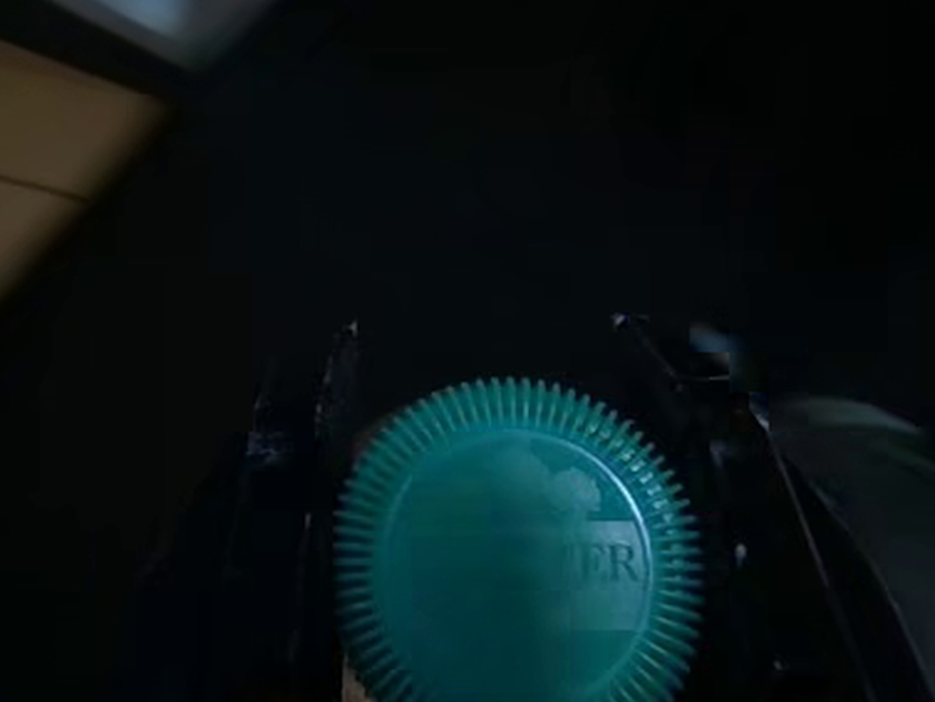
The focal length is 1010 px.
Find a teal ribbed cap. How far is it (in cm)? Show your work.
Location: (517, 576)
Opposite edges: (339, 569), (700, 586)
Apparent size = √((700 − 339)² + (586 − 569)²) = 361 px
Physical size ≈ 2.7 cm
Depth = focal length × physical size / apparent size = 1010 × 2.7 / 361 = 7.6 cm
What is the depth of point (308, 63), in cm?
65.0
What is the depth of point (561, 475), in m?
0.077
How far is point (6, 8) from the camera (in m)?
0.422
